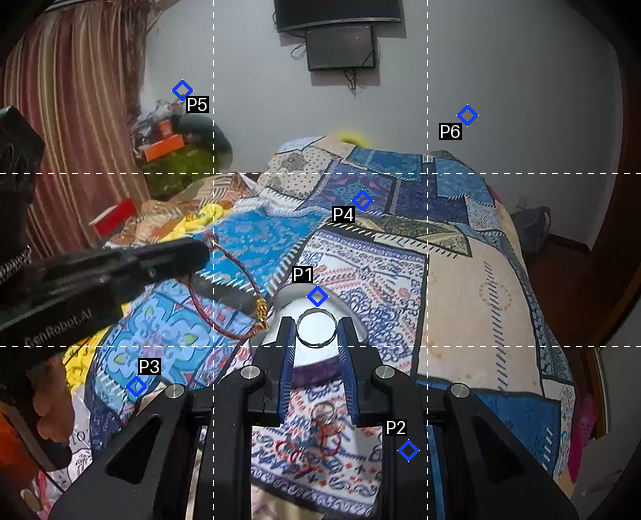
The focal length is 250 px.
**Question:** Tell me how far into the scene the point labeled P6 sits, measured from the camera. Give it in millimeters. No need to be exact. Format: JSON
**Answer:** {"answer_mm": 1028}

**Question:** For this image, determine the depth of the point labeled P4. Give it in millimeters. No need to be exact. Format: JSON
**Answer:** {"answer_mm": 589}

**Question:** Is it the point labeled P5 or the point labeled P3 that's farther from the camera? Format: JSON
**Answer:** {"answer": "point labeled P5"}

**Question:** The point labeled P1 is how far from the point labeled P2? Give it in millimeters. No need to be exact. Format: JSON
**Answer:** {"answer_mm": 201}

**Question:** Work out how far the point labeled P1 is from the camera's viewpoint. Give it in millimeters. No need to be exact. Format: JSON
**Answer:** {"answer_mm": 245}

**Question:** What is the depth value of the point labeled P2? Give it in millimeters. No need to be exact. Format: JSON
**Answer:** {"answer_mm": 45}

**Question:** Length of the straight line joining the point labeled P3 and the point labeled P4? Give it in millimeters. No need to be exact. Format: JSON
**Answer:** {"answer_mm": 582}

